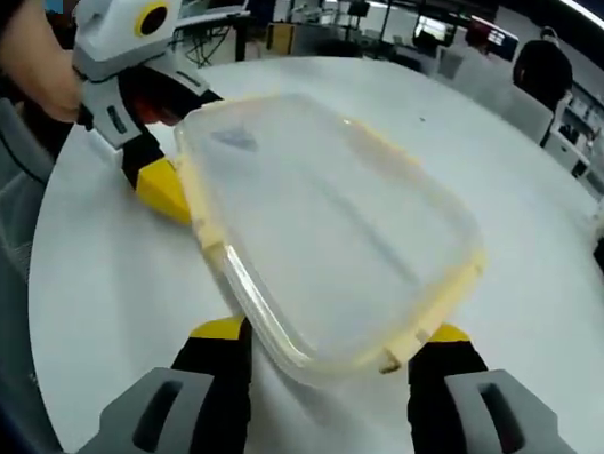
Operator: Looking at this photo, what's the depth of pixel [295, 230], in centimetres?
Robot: Roughly 16.5 centimetres
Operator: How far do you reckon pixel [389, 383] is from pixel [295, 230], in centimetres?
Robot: Roughly 11.5 centimetres
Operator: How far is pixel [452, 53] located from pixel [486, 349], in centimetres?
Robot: Roughly 242.9 centimetres
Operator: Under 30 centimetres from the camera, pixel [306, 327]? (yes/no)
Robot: Yes
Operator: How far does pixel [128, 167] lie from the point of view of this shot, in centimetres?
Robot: Roughly 11.5 centimetres
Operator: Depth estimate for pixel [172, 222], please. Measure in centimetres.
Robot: Roughly 16.8 centimetres
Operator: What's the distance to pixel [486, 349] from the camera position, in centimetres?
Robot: Roughly 11.4 centimetres
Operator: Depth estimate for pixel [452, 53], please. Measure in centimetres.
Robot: Roughly 143.5 centimetres
